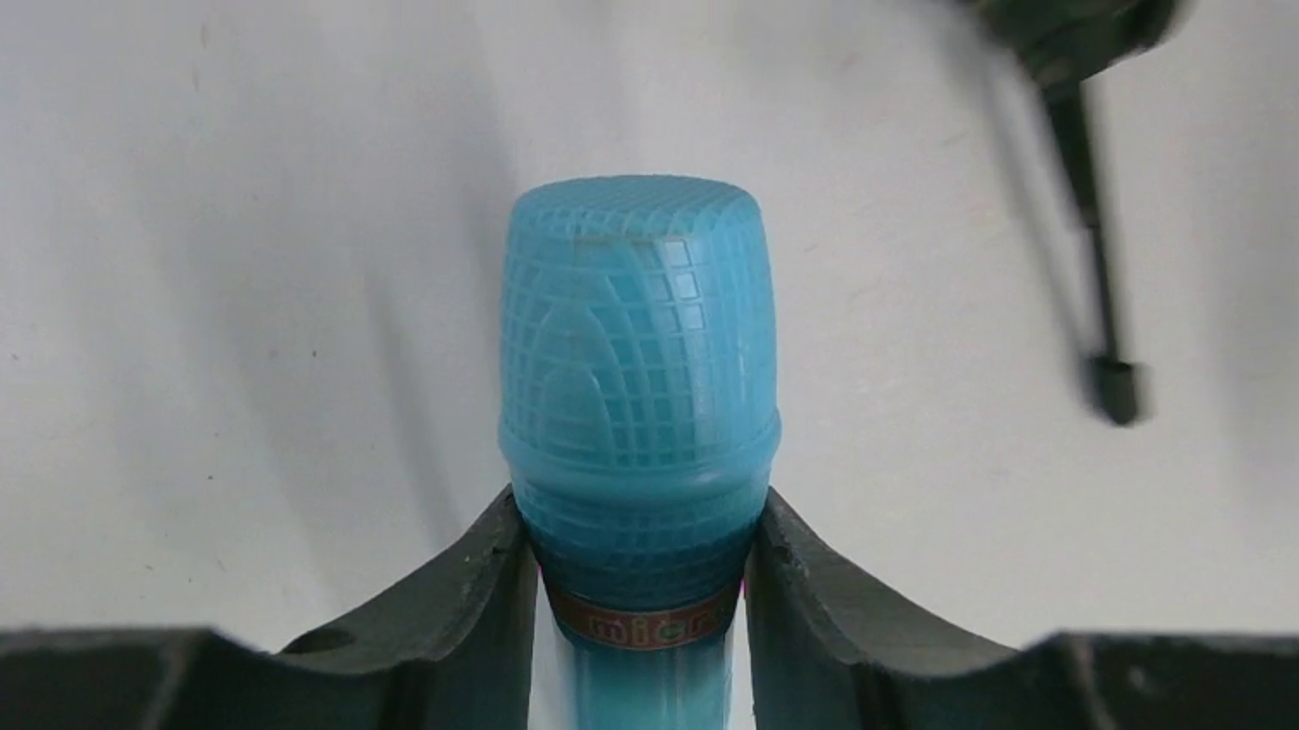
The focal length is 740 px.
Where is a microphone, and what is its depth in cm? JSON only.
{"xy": [640, 416], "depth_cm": 9.7}
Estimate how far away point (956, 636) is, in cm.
7.7
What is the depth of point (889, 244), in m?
0.216
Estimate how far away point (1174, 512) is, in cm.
24.1
